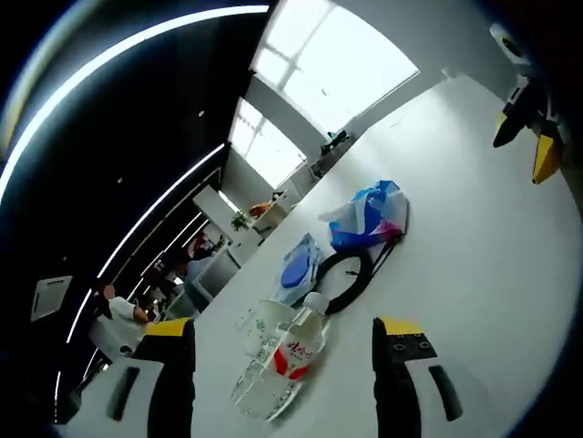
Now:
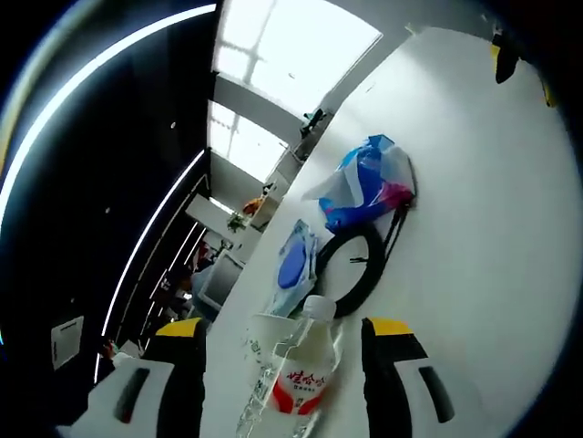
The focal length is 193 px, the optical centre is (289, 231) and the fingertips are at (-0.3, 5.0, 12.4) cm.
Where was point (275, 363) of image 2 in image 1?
[278, 335]
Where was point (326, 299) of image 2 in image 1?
[323, 297]
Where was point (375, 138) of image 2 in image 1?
[385, 182]
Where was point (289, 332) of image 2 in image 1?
[290, 317]
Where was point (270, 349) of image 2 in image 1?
[273, 327]
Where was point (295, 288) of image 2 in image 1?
[296, 288]
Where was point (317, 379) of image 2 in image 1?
[307, 352]
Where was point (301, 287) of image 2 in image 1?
[301, 288]
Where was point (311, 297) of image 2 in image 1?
[312, 293]
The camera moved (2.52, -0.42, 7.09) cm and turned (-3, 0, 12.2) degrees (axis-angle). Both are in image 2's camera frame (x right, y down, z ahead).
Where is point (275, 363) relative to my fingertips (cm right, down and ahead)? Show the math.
In image 1: (278, 335)
Lens distortion: too large to triangulate
Depth ≈ 15.1 cm
Right of the camera ≈ -1.3 cm
Down from the camera ≈ 12.5 cm
Offset = (right, down, depth) - fingertips = (-1.3, 12.5, 15.1) - (-0.3, 5.0, 12.4) = (-1.0, 7.5, 2.7) cm
Is that point where the fingertips would close? no
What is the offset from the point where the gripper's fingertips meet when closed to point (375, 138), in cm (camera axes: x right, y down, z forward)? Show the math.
In image 1: (385, 182)
Lens distortion: too large to triangulate
Depth ≈ 23.4 cm
Right of the camera ≈ 12.5 cm
Down from the camera ≈ -13.4 cm
Offset = (right, down, depth) - fingertips = (12.5, -13.4, 23.4) - (-0.3, 5.0, 12.4) = (12.8, -18.4, 11.0) cm
Is that point where the fingertips would close? no
